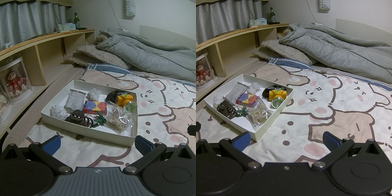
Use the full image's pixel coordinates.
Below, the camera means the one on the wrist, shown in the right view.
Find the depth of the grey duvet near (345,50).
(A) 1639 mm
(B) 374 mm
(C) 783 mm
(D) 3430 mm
(C) 783 mm
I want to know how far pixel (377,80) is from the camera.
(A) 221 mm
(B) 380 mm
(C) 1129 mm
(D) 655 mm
(D) 655 mm
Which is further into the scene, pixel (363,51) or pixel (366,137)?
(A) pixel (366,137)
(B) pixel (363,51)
(B) pixel (363,51)
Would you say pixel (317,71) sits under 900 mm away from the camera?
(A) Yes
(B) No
(A) Yes
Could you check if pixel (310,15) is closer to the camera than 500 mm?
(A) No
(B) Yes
(A) No
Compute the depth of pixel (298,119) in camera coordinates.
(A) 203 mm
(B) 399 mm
(B) 399 mm
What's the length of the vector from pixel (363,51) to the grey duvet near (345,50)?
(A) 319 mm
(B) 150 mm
(B) 150 mm
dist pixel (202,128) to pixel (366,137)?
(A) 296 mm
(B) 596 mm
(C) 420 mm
(B) 596 mm
